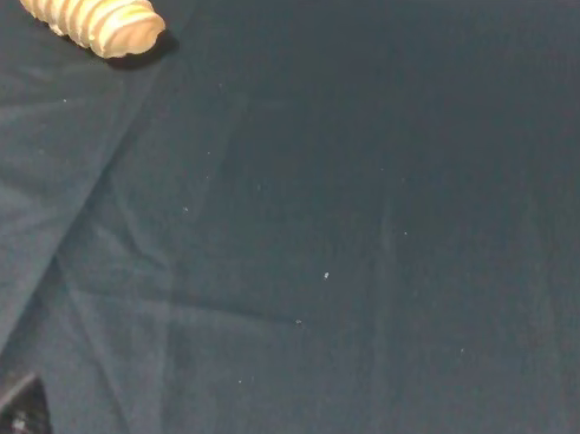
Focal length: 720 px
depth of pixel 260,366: 42 cm.
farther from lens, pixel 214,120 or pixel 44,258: Pixel 214,120.
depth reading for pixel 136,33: 58 cm.
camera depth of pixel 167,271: 46 cm.
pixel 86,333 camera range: 44 cm.
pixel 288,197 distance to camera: 50 cm.
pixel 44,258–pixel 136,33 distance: 21 cm.
